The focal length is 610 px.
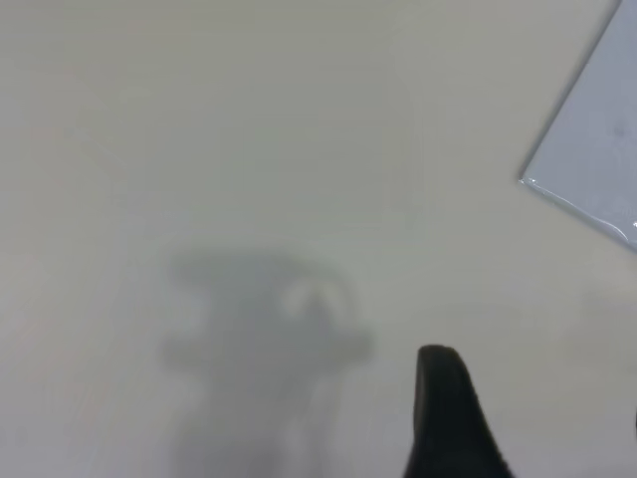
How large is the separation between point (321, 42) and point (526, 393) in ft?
1.112

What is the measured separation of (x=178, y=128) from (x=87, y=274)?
0.139 m

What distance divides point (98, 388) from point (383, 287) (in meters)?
0.241

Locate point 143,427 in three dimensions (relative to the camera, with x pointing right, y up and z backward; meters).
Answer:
(-0.142, -0.143, -0.482)

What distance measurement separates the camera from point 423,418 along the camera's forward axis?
3.78 inches

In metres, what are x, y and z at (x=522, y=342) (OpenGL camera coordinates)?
(0.162, -0.079, -0.506)

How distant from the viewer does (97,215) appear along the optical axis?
0.495 meters

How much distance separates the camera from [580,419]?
0.503 meters

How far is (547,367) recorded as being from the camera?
1.658ft

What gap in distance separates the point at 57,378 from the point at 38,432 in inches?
1.69

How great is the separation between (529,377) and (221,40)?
37.9 cm

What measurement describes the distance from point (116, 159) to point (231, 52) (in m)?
0.131

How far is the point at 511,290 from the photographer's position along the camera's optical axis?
50.9cm

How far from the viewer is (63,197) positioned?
19.47 inches

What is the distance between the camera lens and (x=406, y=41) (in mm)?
524

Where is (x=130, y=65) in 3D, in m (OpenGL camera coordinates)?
(-0.161, 0.150, -0.508)

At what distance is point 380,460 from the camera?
19.33 inches

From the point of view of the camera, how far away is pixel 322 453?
19.24 inches
